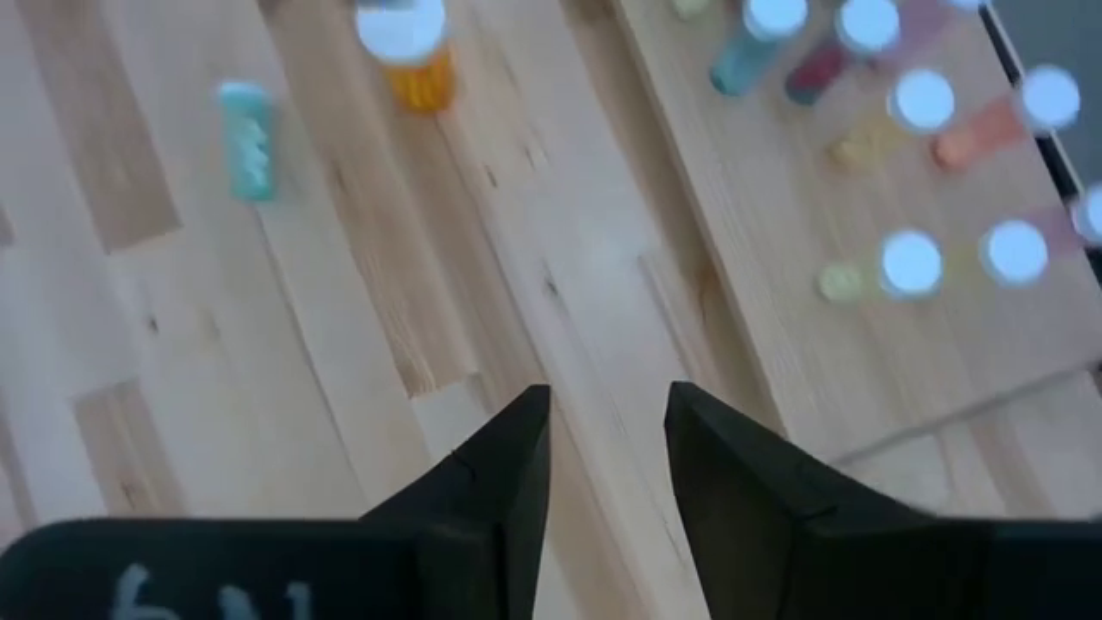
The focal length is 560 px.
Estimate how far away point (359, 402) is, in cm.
32.3
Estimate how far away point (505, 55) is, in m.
0.35
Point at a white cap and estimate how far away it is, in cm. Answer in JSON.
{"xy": [908, 259], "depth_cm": 23.6}
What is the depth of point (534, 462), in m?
0.08
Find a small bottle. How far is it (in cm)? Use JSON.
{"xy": [403, 26], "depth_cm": 27.7}
